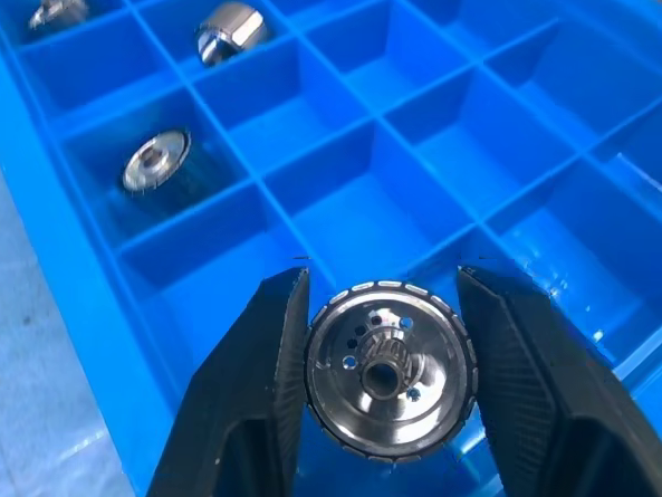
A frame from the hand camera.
point (460, 233) range from camera (mm): 140
point (210, 2)–point (460, 233) distance (mm): 165
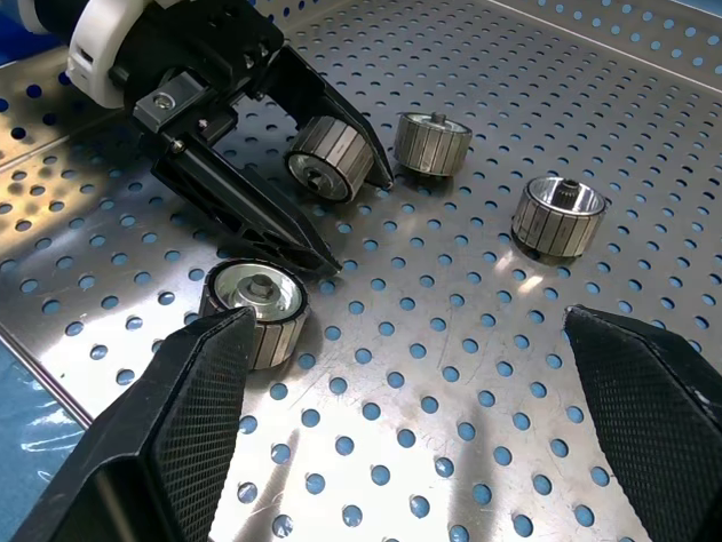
point (207, 347) range from camera (mm): 77
point (100, 190)–point (207, 347) distance (mm): 168
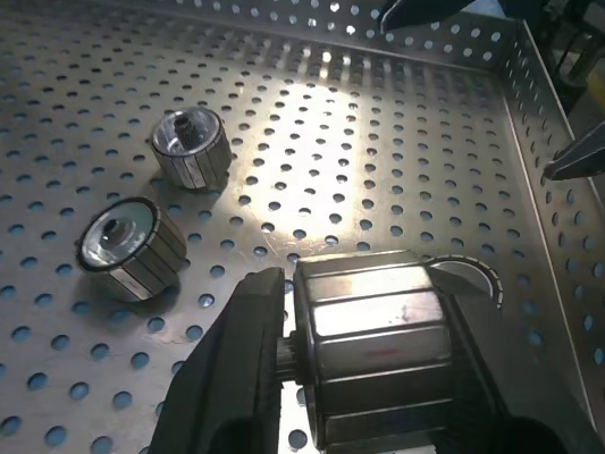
point (265, 87) range from camera (mm): 292
point (338, 259)–point (577, 164) distance (mm): 81
